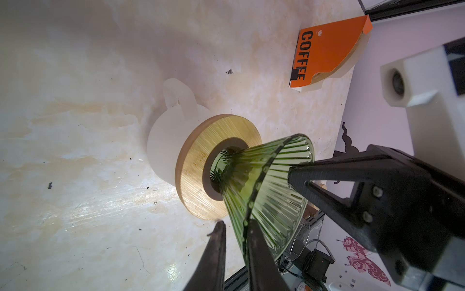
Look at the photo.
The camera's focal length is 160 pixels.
the orange COFFEE filter box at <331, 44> lateral offset from the gripper axis	right by 7.1 inches
the orange COFFEE filter box forward offset from the gripper tips along the gripper's axis	10.8 inches
the orange COFFEE filter box vertical misalignment, end effector frame	up by 3.8 inches
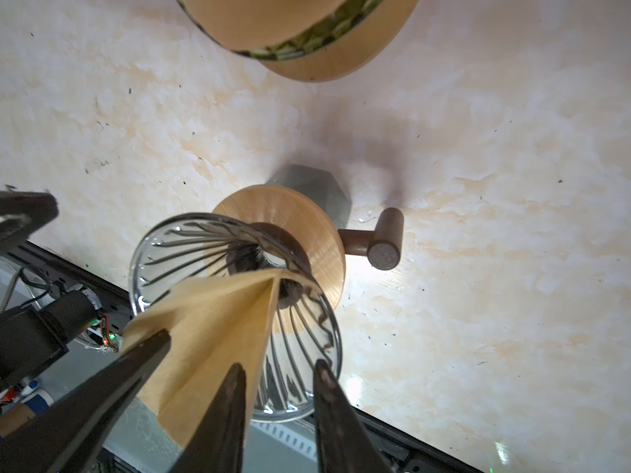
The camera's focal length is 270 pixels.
the dark brown handle lateral offset from the gripper axis	right by 2.5 inches
the dark brown handle forward offset from the gripper tips along the gripper's axis	3.0 inches
the dark brown handle vertical misalignment, end effector frame	up by 0.2 inches
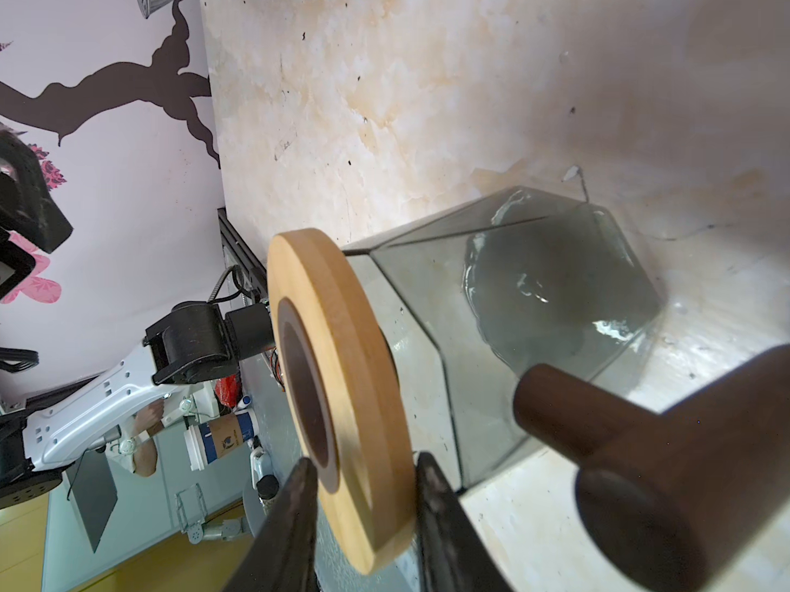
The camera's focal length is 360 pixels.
the wooden handle at <685, 477> lateral offset from the gripper axis	right by 1.9 inches
